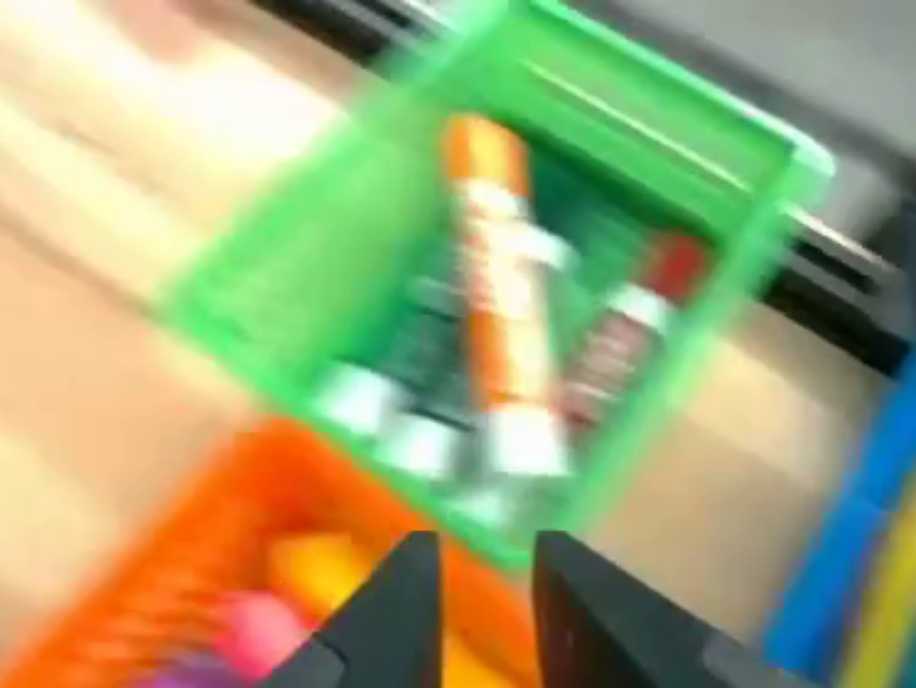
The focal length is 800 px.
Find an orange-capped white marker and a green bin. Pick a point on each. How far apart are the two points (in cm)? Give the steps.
Orange-capped white marker: pixel (487, 156), depth ≈ 23.8 cm
Green bin: pixel (693, 163), depth ≈ 24.2 cm
Difference in the image plane ≈ 6.3 cm
Depth difference = 24.2 - 23.8 = 0.4 cm
Straight-line distance = √(difference in the image plane² + depth difference²) = √(6.3² + 0.4²) = 6.3 cm
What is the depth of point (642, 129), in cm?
24.4
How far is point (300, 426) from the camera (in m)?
0.179
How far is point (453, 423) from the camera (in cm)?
22.2
